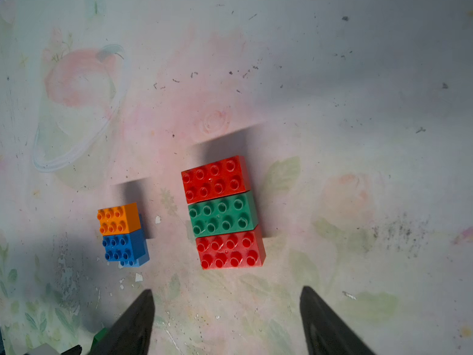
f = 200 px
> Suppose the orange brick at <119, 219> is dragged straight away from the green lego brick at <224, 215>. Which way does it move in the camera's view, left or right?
left
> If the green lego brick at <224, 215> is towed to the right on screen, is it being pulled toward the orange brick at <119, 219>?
no
